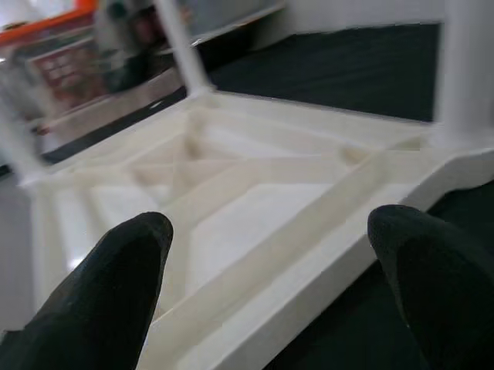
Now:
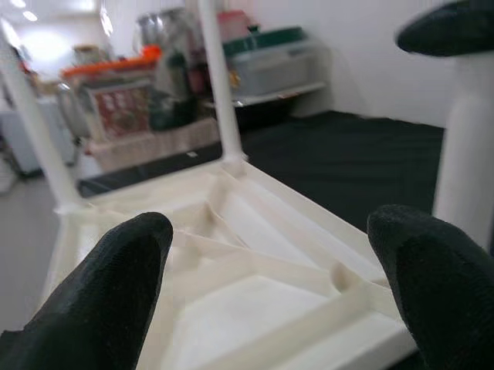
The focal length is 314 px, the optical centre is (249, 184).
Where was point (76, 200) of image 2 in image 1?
[41, 169]
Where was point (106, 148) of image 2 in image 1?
[63, 121]
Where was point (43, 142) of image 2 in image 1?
out of view
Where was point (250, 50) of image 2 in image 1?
out of view
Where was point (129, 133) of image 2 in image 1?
[84, 101]
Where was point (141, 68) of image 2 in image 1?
[79, 24]
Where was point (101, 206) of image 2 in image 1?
[71, 167]
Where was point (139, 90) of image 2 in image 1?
[83, 50]
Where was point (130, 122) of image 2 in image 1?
[82, 89]
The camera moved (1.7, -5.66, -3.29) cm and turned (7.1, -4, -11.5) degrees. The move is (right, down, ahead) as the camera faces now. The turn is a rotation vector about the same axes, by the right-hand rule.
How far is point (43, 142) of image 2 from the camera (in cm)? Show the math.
In image 1: out of view, so can't triangulate
Depth by eye ≈ 50.9 cm
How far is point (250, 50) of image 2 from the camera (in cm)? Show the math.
In image 1: out of view, so can't triangulate
Depth by eye ≈ 93.2 cm
